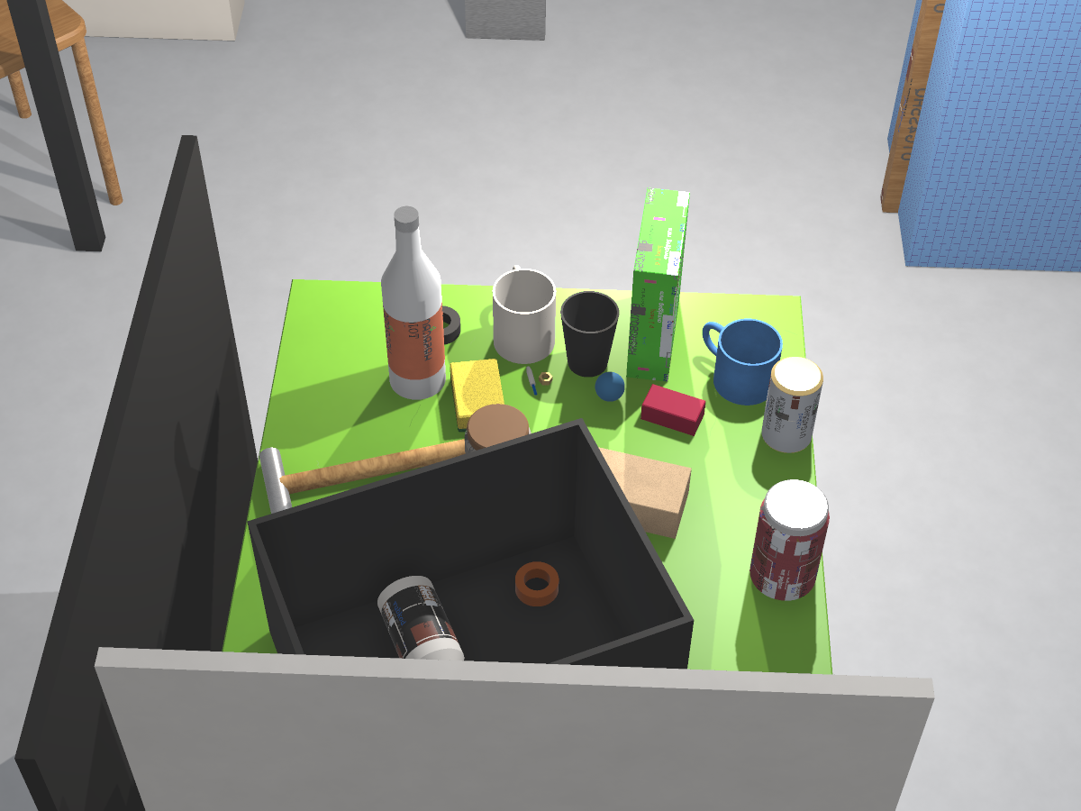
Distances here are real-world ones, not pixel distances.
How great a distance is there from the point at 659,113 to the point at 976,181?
80.5cm

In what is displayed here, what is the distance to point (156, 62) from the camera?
13.070 feet

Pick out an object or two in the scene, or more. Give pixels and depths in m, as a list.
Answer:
- mug [743,359]: 2.328 m
- box [657,284]: 2.168 m

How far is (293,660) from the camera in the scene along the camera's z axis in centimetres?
152.0

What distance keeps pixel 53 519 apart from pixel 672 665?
1.638 metres

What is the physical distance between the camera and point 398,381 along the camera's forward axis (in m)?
2.265

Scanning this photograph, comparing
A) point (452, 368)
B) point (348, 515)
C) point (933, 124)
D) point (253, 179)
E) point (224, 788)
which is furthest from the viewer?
point (253, 179)

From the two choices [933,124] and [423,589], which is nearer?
[423,589]

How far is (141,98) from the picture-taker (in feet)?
12.789

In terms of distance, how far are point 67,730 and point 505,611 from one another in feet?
1.793

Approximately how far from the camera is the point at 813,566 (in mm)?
2031

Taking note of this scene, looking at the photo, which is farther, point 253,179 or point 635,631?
point 253,179

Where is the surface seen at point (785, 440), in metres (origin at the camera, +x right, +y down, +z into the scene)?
(0.316, 0.045, 2.203)

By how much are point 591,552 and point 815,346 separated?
4.764 feet

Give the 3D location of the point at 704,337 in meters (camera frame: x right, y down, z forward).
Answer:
(0.221, -0.092, 2.310)

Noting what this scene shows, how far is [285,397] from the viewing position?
2.282 metres

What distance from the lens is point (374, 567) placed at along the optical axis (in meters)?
2.015

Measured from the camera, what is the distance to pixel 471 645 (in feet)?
6.649
